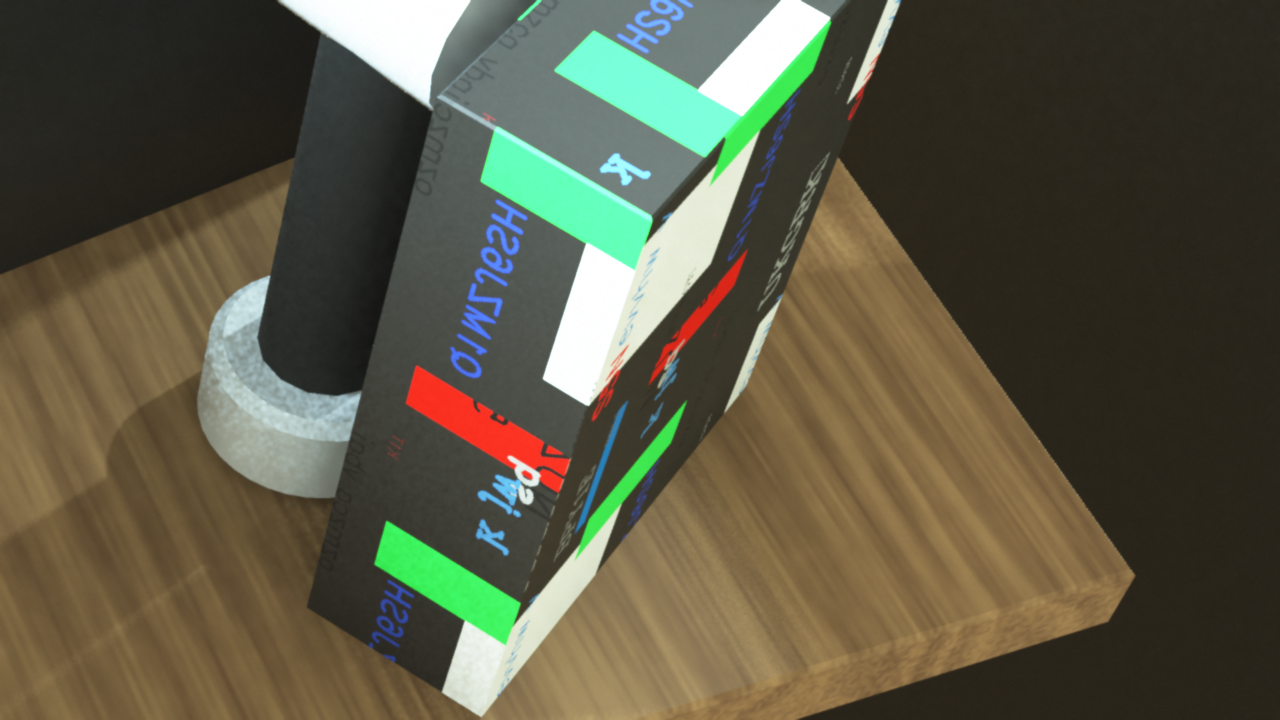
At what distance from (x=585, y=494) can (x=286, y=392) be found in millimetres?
111

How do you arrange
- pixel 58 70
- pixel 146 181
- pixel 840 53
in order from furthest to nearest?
pixel 146 181, pixel 58 70, pixel 840 53

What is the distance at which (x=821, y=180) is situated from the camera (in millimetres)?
865

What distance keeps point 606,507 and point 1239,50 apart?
60.2 cm

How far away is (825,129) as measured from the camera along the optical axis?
82.6 centimetres

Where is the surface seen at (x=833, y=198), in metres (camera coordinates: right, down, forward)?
(0.069, -0.058, 1.019)

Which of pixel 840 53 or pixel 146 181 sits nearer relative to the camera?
pixel 840 53

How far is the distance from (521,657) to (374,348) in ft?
0.41

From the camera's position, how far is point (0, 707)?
796 mm

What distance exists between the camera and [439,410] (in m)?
0.76

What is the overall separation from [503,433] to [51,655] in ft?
0.52

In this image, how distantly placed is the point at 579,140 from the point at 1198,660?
0.83m

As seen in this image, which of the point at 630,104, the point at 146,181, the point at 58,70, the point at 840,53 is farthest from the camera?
the point at 146,181

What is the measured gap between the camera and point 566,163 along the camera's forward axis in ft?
2.26

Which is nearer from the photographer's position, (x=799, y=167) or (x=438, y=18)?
(x=438, y=18)

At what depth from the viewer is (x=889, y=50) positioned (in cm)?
157.5

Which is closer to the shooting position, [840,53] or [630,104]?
[630,104]

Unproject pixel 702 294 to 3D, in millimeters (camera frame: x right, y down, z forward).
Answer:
(17, -18, 791)

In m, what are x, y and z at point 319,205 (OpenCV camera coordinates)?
(-0.090, -0.043, 0.801)

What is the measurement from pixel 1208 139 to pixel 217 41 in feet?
2.02

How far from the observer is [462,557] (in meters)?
0.79

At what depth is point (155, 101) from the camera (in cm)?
89.2

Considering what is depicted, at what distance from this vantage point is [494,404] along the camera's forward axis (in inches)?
29.50
